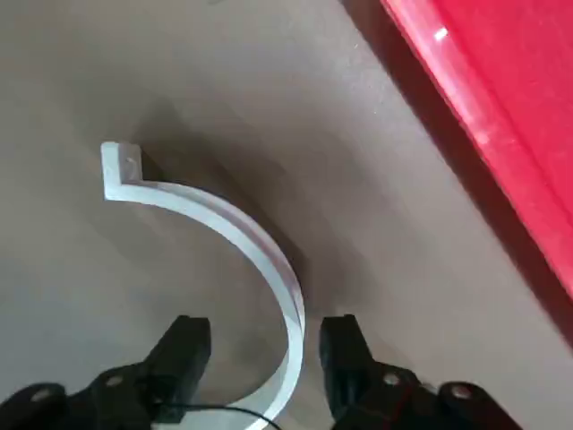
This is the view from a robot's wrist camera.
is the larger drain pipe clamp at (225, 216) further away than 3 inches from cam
Yes.
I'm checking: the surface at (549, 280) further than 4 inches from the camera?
Yes.
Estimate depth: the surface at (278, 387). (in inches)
7.2 inches.
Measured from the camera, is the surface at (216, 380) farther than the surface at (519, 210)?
Yes.
